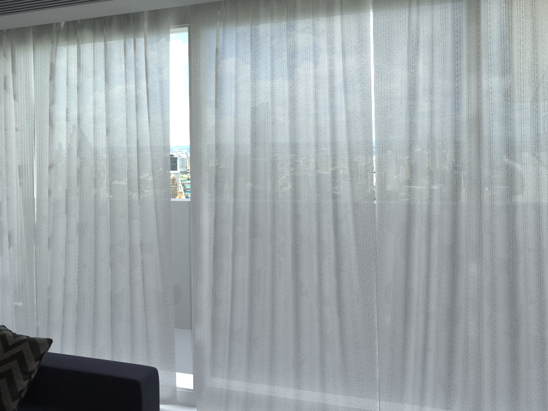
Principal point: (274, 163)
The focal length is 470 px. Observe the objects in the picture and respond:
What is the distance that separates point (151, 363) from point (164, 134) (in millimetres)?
1489

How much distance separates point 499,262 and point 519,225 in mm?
217

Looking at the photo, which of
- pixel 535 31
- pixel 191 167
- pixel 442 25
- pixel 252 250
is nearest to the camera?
pixel 535 31

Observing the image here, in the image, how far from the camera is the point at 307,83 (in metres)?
2.76

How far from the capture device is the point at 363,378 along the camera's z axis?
2.63m

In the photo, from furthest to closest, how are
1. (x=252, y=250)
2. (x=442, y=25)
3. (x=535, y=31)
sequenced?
(x=252, y=250) → (x=442, y=25) → (x=535, y=31)

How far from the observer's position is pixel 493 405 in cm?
245

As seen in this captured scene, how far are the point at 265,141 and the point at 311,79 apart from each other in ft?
1.48

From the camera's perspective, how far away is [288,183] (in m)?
2.79

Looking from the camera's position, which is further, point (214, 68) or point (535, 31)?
point (214, 68)

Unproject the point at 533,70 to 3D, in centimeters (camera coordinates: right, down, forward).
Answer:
(129, -46, 234)

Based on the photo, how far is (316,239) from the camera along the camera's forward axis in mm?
2701

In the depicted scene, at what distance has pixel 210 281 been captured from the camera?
2939 mm

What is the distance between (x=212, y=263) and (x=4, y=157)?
71.7 inches

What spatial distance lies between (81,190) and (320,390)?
78.8 inches

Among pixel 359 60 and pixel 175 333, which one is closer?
pixel 359 60

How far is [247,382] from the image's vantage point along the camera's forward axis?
2.80 m

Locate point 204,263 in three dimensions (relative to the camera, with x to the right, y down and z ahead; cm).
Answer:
(-43, 62, 294)

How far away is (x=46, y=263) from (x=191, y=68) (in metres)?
1.75

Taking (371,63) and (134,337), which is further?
(134,337)

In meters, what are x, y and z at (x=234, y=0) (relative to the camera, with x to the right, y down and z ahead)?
(-0.24, -0.99, 2.89)

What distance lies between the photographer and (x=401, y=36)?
2574 mm

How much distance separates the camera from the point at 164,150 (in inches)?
120
